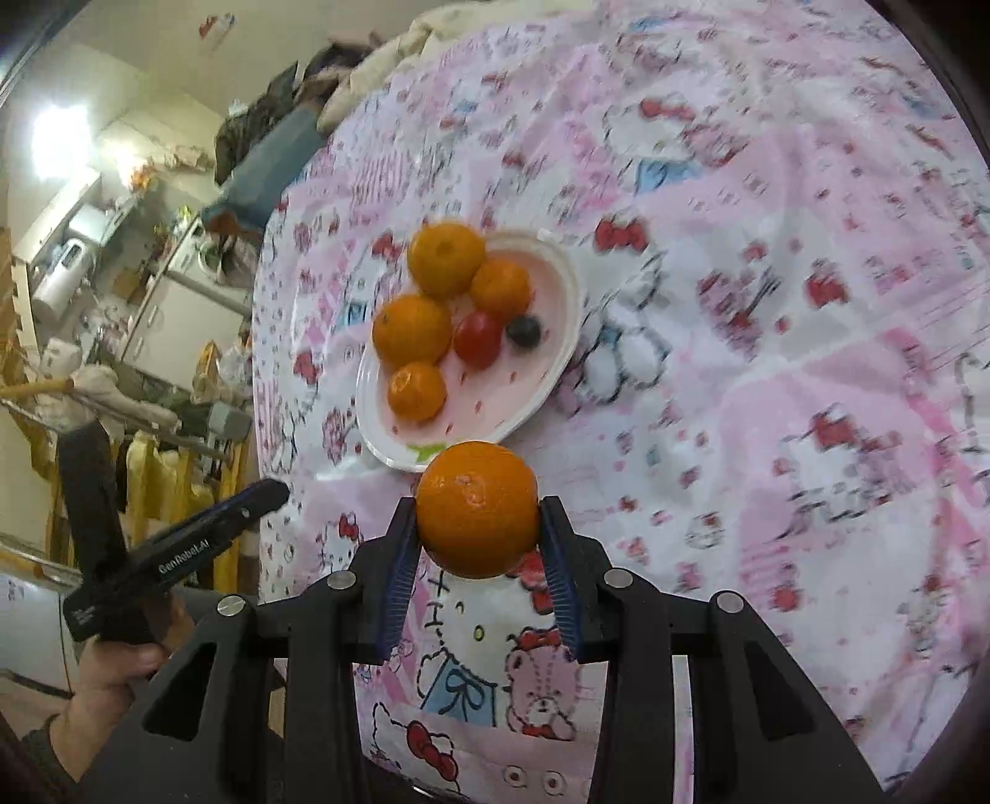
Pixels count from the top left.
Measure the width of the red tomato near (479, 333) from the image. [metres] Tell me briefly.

It measures about 0.033 m.

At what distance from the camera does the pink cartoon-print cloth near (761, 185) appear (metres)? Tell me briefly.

Roughly 0.158 m from the viewpoint.

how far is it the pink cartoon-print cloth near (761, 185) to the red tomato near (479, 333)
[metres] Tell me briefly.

Just about 0.219 m.

